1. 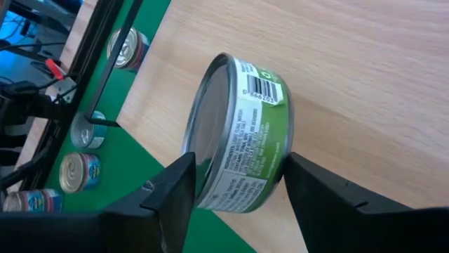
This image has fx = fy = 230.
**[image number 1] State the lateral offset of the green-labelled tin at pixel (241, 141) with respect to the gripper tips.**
left: 0.3 cm

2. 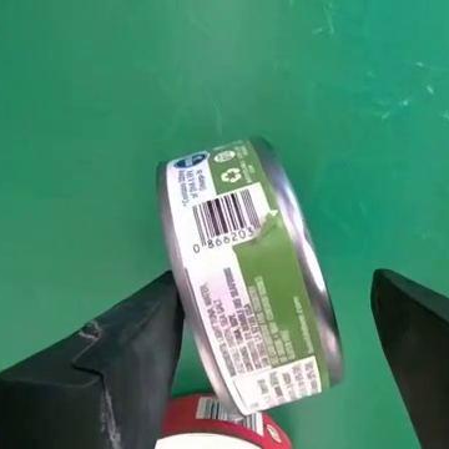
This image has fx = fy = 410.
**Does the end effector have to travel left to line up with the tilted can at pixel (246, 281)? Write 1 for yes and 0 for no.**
1

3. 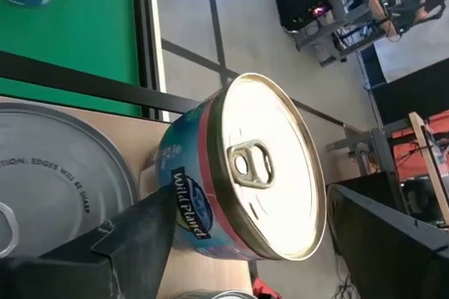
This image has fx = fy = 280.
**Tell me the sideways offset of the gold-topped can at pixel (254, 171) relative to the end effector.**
left: 0.1 cm

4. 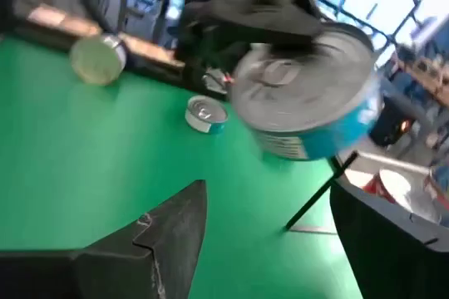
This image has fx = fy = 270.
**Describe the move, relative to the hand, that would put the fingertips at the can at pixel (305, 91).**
right: 1.9 cm; up: 3.2 cm; forward: 5.1 cm

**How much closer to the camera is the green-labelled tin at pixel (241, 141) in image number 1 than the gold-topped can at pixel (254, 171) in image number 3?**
2.7 cm

